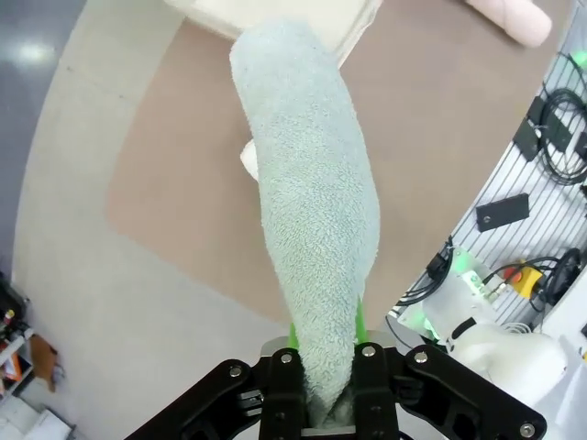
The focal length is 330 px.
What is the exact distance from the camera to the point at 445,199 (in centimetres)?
54.2

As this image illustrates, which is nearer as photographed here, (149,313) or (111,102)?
(111,102)

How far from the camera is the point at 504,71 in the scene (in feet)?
1.500

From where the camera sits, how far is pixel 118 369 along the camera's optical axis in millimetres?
1920

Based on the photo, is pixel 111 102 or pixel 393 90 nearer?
pixel 393 90

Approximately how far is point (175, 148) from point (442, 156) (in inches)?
18.03

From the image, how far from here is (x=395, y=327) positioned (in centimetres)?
78.9

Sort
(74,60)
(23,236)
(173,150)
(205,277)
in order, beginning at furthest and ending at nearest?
(23,236) → (74,60) → (205,277) → (173,150)

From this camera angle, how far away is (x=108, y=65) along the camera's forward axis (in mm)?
1303

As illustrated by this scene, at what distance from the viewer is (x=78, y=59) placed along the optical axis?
1.291 m

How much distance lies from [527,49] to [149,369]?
236.0cm

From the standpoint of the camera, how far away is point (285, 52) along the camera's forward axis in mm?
184

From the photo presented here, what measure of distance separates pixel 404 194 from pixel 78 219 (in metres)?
1.713

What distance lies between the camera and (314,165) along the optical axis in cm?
14.5

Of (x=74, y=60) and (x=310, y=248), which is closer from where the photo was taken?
(x=310, y=248)

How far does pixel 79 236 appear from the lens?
63.19 inches

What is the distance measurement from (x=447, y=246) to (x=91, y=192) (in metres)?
1.638

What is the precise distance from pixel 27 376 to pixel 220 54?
3057 mm

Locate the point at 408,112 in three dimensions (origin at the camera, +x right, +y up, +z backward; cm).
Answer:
(18.9, 18.2, -49.9)

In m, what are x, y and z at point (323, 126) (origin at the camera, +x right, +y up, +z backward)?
(0.015, 0.047, -0.156)

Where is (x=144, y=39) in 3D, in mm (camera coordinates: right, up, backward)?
(-681, 847, -1262)

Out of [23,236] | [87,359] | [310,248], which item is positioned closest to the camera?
[310,248]

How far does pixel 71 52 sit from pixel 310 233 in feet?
6.064
